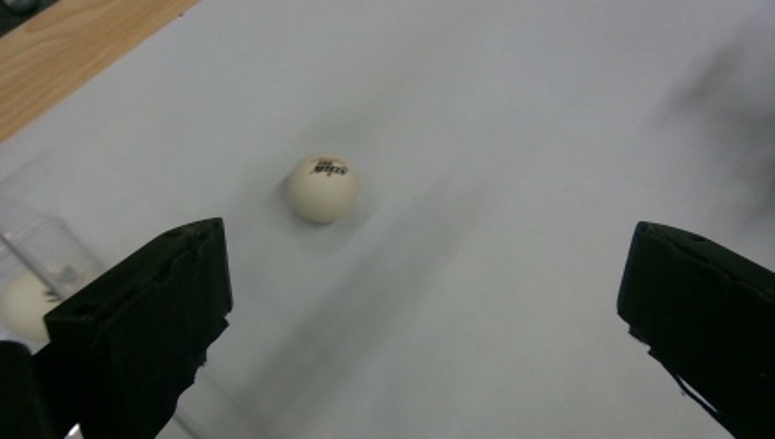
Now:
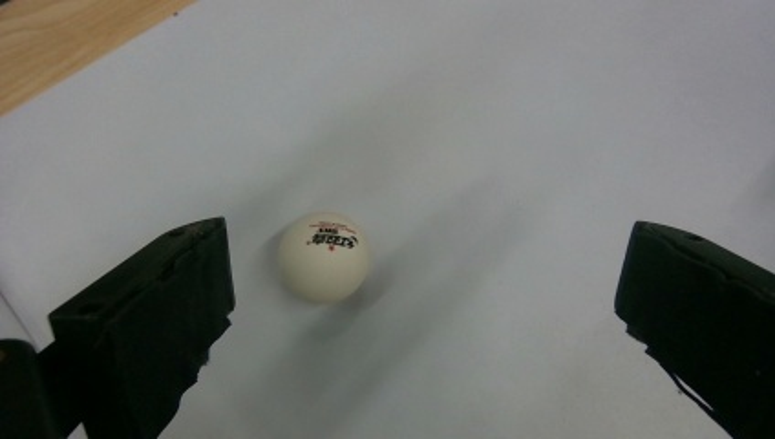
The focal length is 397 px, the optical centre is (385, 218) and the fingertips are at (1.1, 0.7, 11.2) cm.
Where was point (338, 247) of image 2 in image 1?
[333, 174]
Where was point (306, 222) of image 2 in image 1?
[307, 160]
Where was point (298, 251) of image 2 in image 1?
[304, 179]
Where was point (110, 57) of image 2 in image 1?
[129, 55]
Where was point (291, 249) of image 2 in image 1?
[299, 180]
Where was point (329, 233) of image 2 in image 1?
[326, 164]
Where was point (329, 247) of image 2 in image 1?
[327, 174]
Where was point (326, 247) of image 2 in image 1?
[324, 175]
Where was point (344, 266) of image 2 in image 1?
[339, 187]
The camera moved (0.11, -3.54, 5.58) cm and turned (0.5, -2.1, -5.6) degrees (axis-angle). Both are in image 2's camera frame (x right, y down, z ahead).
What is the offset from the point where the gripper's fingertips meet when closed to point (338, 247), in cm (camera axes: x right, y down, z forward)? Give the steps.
Same point in image 1: (333, 174)
Lens distortion: small
Corrected for the turn = (333, 174) rotated by (-0.5, 2.1, 5.6) degrees = (352, 174)
Parallax in y = 174 - 247 = -73 px
Pixels from centre = 174 - 218 = -44 px
Depth = (focal length * move down - pixels from centre * move ahead) / parallax = (397 * (-3.54) - (-44) * 5.58) / (-73) = (-1405.38 - (-245.52)) / (-73) = -1159.86 / (-73) = 15.9 cm
Right of the camera = (x - centre x) * depth / focal length = (338 - 385) * 15.9 / 397 = -1.9 cm
Down from the camera = (y - centre y) * depth / focal length = (247 - 218) * 15.9 / 397 = 1.2 cm
Offset = (right, down, depth) - fingertips = (-1.9, 1.2, 15.9) - (1.1, 0.7, 11.2) = (-3.0, 0.5, 4.7) cm
If I closed now, would that point be between the fingertips? no
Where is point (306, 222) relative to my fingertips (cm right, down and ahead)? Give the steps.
Same point in image 1: (307, 160)
Lens distortion: small
Corrected for the turn = (307, 160) rotated by (-0.5, 2.1, 5.6) degrees = (328, 157)
Parallax in y = 157 - 222 = -65 px
Pixels from centre = 157 - 218 = -61 px
Depth = (focal length * move down - pixels from centre * move ahead) / parallax = (397 * (-3.54) - (-61) * 5.58) / (-65) = (-1405.38 - (-340.38)) / (-65) = -1065 / (-65) = 16.4 cm
Right of the camera = (x - centre x) * depth / focal length = (306 - 385) * 16.4 / 397 = -3.3 cm
Down from the camera = (y - centre y) * depth / focal length = (222 - 218) * 16.4 / 397 = 0.2 cm
Offset = (right, down, depth) - fingertips = (-3.3, 0.2, 16.4) - (1.1, 0.7, 11.2) = (-4.4, -0.5, 5.2) cm
If I closed now, would that point be between the fingertips? no
